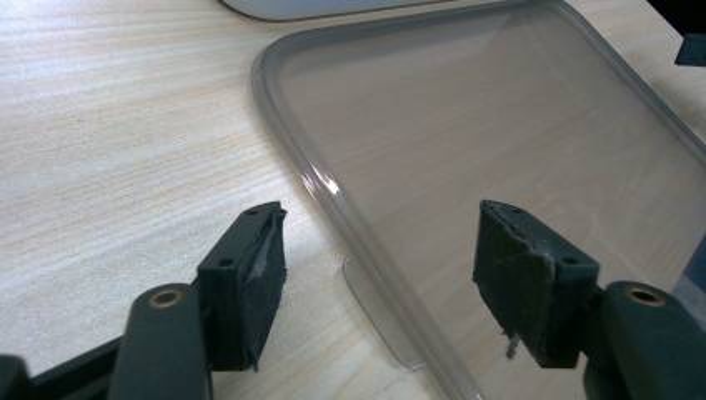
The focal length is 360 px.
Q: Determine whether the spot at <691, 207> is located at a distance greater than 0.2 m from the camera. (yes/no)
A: yes
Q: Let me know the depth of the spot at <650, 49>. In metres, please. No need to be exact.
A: 0.38 m
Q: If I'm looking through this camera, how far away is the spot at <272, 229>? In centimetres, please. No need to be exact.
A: 9 cm
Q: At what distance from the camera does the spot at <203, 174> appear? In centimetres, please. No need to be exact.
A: 13 cm
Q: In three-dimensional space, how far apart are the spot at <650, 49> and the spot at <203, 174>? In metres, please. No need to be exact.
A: 0.47 m
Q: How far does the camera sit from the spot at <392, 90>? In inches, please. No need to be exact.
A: 7 in
